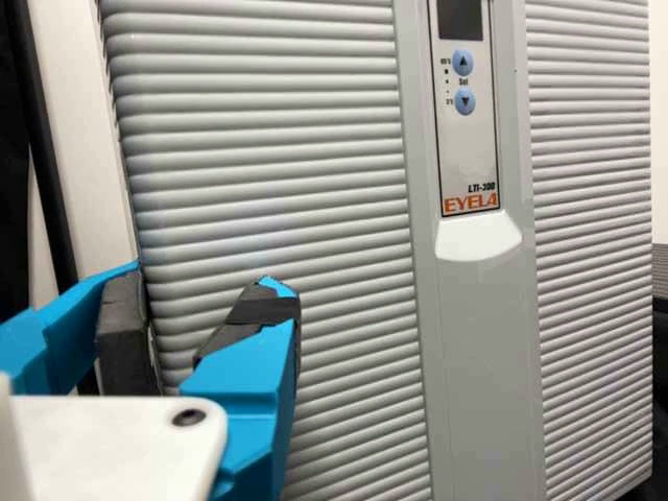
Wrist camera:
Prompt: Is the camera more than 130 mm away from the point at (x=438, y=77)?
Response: Yes.

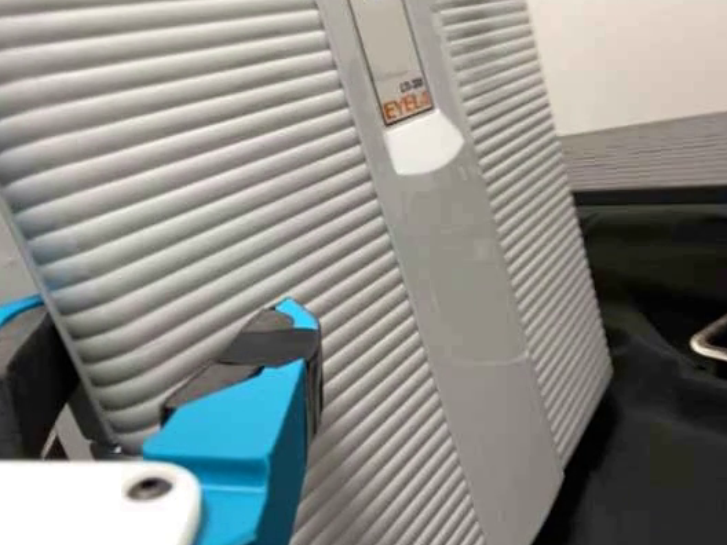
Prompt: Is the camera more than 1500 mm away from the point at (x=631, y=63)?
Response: No.

